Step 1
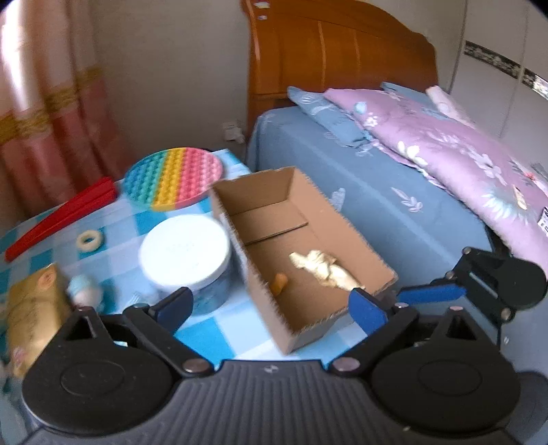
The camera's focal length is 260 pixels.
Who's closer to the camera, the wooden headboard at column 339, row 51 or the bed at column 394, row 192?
bed
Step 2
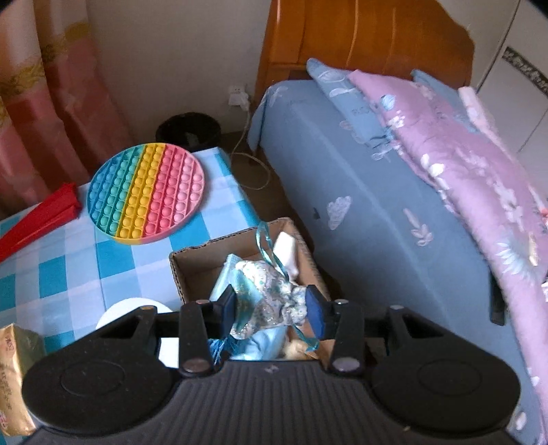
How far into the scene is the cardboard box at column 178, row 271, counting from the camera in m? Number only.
0.25
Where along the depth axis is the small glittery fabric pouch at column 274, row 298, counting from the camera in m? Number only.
0.14
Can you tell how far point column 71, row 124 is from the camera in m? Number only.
0.46
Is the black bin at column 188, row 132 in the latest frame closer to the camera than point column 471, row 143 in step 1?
no
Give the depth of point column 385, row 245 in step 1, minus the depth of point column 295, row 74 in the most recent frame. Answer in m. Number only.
-0.21
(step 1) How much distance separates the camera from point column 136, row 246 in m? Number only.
0.34
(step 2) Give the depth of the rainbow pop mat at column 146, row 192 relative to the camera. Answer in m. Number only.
0.35
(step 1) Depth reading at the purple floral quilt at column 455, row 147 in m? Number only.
0.69
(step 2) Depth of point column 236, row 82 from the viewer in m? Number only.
1.01
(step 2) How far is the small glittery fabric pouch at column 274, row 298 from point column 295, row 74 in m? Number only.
0.99
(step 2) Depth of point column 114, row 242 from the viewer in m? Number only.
0.31
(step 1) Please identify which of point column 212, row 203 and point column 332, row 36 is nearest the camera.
point column 212, row 203
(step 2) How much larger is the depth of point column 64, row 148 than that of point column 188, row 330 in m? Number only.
0.35
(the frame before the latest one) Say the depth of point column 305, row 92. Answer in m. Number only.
1.02
